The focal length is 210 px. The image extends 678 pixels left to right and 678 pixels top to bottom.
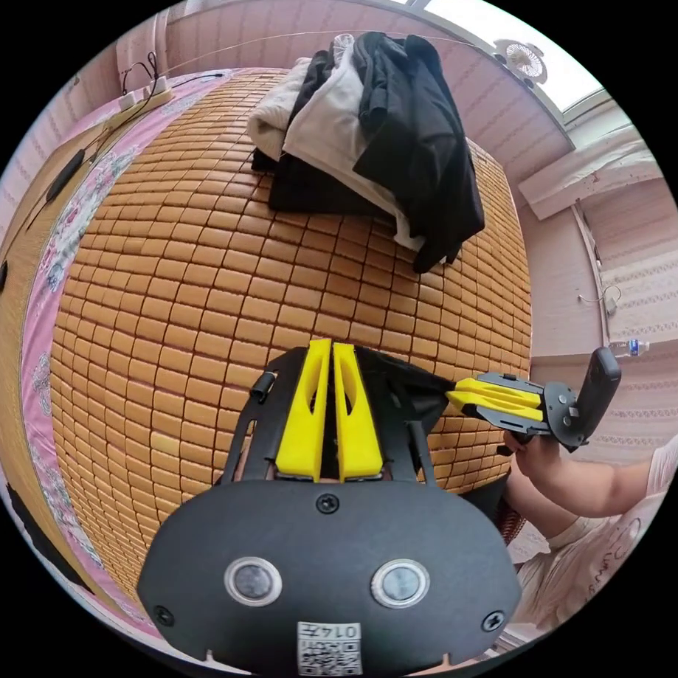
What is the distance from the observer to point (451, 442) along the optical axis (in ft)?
0.893

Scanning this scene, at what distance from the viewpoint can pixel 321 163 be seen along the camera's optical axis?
178 millimetres

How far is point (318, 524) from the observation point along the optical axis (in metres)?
0.040

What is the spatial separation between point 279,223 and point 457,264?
0.933ft

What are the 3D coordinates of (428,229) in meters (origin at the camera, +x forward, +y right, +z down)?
(0.219, 0.109, -0.133)

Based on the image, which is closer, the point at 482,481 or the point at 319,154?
the point at 319,154

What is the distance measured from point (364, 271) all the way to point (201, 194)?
255 mm

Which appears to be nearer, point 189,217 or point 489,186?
point 189,217

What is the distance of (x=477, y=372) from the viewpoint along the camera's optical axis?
295 mm

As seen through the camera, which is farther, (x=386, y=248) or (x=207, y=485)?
(x=386, y=248)

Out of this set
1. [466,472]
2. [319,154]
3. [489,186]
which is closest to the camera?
[319,154]

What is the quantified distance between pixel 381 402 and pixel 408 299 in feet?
0.713

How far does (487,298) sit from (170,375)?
49.4 centimetres

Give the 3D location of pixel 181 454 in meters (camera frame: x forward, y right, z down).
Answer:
(0.178, -0.183, 0.134)

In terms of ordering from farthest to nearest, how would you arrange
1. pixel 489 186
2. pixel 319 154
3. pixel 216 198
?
pixel 489 186
pixel 216 198
pixel 319 154

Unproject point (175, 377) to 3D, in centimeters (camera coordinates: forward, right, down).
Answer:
(18.6, -18.2, 4.2)

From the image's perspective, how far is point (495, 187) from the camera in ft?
1.332

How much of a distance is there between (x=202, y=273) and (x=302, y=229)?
134 mm

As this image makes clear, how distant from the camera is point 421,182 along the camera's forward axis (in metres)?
0.150

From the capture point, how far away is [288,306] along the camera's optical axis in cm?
22.9

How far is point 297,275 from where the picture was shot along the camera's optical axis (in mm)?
235

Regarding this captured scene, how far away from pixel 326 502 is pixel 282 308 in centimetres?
20.5

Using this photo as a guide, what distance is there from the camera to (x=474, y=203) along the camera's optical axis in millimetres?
173
